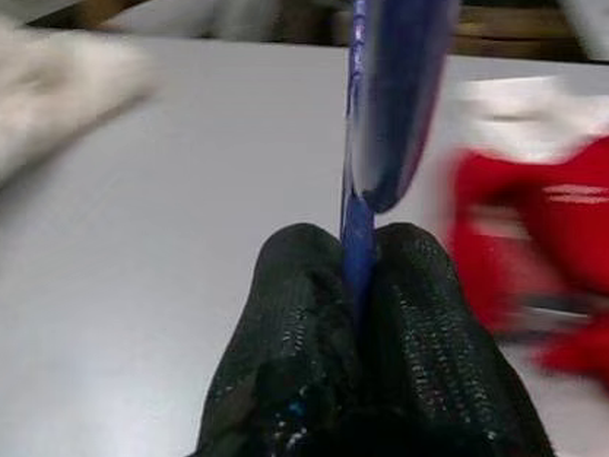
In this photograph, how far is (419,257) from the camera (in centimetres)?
8.0

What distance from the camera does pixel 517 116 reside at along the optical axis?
1.804 feet

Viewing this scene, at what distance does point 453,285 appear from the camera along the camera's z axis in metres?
0.08

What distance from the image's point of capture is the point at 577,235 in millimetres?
288

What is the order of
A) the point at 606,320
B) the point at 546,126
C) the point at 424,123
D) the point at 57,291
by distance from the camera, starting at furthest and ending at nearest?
the point at 546,126 → the point at 57,291 → the point at 606,320 → the point at 424,123

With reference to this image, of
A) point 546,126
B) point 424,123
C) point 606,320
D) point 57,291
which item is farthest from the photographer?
point 546,126

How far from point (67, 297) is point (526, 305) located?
0.27m

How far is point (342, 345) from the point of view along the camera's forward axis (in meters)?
0.07

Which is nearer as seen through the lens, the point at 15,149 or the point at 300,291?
the point at 300,291

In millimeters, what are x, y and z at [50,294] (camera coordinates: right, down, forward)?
(-159, 41, 376)

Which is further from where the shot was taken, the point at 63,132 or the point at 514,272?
the point at 63,132

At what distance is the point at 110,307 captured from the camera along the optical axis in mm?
363

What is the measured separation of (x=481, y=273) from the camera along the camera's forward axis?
26.3 centimetres

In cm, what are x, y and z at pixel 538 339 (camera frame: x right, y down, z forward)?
(10.8, 5.2, 28.1)

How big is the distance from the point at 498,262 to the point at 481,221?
0.02 m

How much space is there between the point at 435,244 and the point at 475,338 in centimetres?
2.2

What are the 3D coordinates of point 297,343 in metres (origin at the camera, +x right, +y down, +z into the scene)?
(-0.001, 0.012, 0.065)

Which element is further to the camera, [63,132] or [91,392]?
[63,132]

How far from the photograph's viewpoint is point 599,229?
292mm

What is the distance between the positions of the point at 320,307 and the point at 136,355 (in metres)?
0.28

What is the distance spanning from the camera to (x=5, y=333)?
13.70 inches

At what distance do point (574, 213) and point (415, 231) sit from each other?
24.0 centimetres
